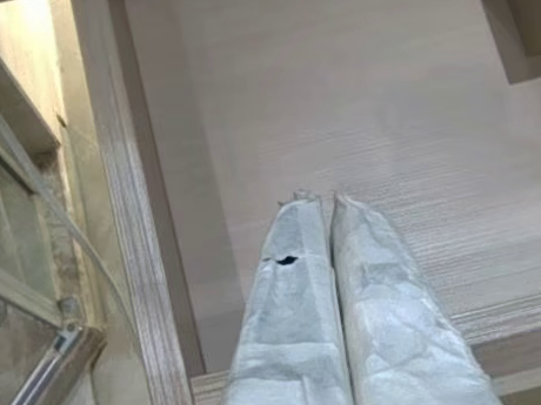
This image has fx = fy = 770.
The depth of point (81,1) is 37.2 centimetres.
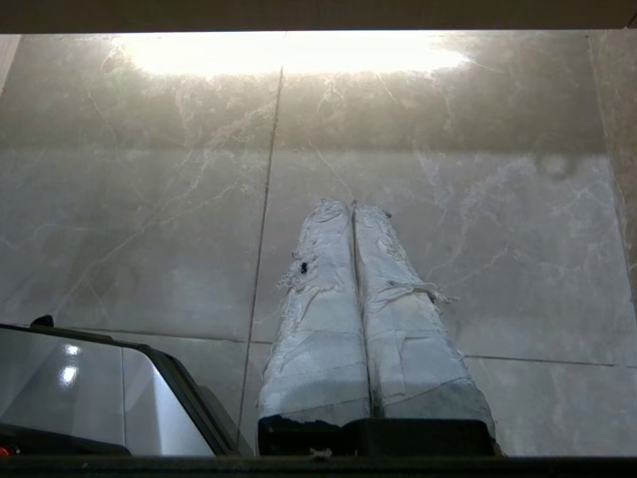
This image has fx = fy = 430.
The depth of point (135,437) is 37.8 centimetres.
